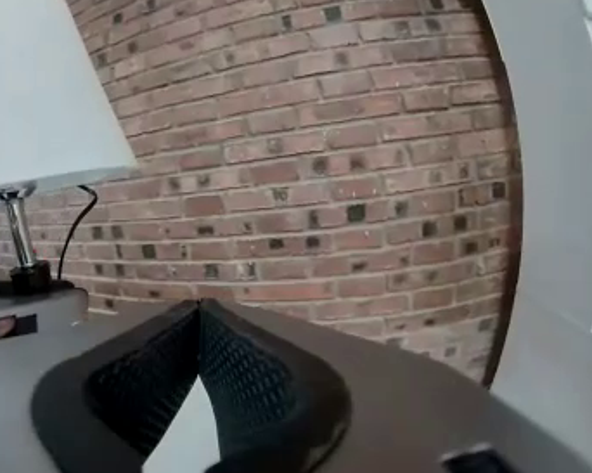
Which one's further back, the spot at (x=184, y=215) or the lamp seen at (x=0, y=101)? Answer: the spot at (x=184, y=215)
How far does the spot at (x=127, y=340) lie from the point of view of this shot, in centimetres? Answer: 6.9 cm
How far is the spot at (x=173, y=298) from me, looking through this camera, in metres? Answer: 0.668 m
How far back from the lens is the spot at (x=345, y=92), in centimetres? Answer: 54.2 cm
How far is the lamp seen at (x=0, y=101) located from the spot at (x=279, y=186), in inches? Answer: 21.5 in
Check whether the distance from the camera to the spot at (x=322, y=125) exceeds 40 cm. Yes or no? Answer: yes
